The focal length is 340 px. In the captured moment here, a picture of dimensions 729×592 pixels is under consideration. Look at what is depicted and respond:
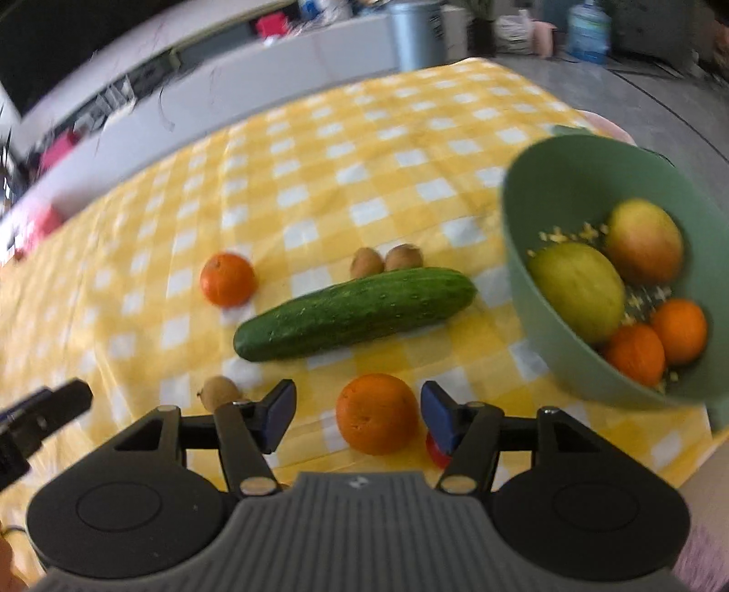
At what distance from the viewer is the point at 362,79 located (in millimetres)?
1376

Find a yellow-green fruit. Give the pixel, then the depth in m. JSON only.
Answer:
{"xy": [576, 291], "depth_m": 0.151}

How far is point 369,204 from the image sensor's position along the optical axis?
0.287 meters

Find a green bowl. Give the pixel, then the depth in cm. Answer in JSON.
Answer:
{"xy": [558, 186], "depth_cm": 19.8}

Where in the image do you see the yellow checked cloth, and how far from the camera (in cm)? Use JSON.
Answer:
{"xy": [319, 150], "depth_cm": 35.0}

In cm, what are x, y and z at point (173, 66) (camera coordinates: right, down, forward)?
(-94.7, -123.1, 122.8)

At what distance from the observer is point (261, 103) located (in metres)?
1.359

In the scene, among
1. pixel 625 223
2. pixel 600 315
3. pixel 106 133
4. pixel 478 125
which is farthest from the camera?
pixel 106 133

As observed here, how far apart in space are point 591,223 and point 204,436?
0.288 m

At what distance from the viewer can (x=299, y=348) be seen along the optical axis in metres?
0.206

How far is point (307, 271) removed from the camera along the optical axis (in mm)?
260

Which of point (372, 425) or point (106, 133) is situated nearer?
point (372, 425)

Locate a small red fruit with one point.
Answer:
(435, 451)

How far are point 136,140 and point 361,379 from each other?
1.740 metres

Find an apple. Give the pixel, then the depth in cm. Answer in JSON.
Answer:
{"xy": [644, 241], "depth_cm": 16.1}

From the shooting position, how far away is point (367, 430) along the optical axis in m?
0.159

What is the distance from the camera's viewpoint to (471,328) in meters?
0.210

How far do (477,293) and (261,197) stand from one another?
228 millimetres

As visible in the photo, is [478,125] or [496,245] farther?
[478,125]

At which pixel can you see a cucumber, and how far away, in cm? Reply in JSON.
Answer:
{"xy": [355, 313], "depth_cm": 19.6}

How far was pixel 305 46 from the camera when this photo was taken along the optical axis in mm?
1189

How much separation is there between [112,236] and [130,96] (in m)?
1.545

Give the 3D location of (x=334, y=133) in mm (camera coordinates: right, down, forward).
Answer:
(-30, -205, 366)
